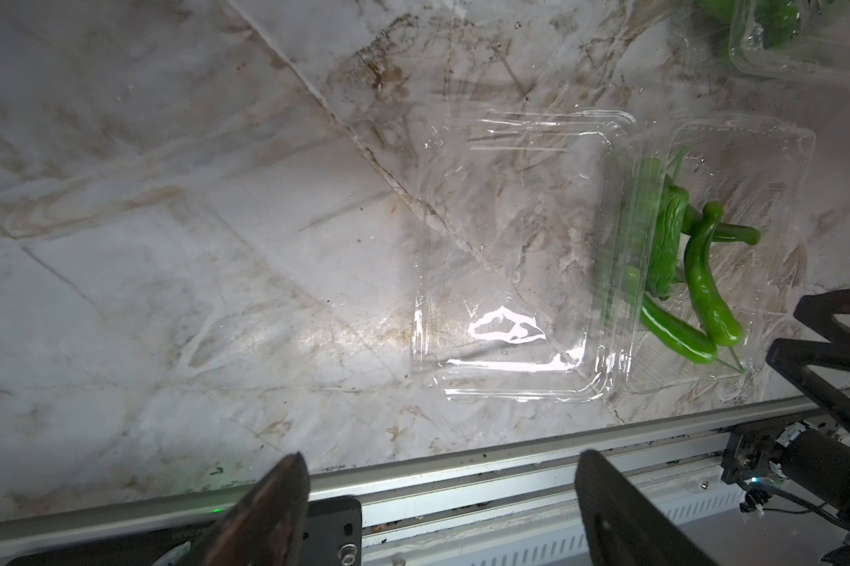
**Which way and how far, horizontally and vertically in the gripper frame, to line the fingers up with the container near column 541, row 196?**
Right 6.8 cm, up 3.0 cm.

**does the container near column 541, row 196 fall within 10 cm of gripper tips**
no

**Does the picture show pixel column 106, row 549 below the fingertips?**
Yes.

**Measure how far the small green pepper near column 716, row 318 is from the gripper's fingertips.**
Approximately 22.6 cm.

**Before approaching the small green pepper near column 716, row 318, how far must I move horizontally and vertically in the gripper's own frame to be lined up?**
Right 18.3 cm, down 3.6 cm.

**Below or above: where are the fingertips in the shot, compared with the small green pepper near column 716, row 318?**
Below.

